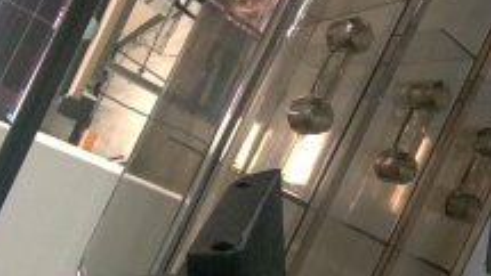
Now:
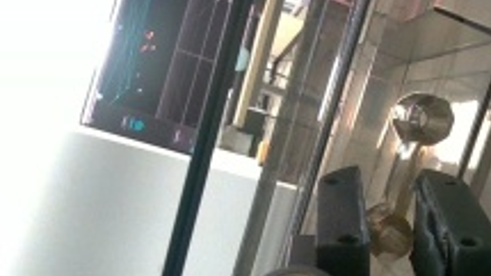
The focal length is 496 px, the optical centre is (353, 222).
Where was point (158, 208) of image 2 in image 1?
out of view
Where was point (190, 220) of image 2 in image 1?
[4, 187]
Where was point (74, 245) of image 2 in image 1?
out of view
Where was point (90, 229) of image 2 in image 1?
out of view
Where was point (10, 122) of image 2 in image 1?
out of view
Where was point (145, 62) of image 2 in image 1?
out of view
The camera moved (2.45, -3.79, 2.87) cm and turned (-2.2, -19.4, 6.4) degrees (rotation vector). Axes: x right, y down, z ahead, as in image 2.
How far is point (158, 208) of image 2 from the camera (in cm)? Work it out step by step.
Match in image 1: out of view, so can't triangulate
Depth ≈ 134.9 cm
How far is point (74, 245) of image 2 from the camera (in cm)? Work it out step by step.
Match in image 1: out of view, so can't triangulate
Depth ≈ 129.9 cm
